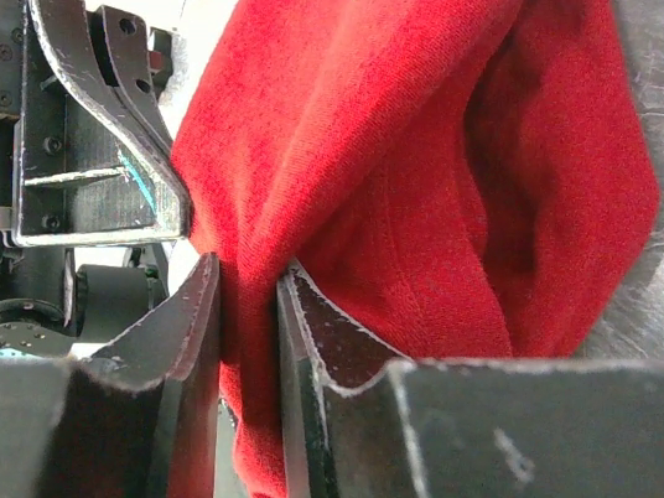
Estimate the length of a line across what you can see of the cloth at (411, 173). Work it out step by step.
Physical span ≈ 12.2 cm
Opposite edges: (194, 218), (639, 126)
Span in the image = √((639 - 194)² + (218 - 126)²) = 454 px
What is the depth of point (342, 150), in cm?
12.4
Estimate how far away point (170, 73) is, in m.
0.52
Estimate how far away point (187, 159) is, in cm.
16.5
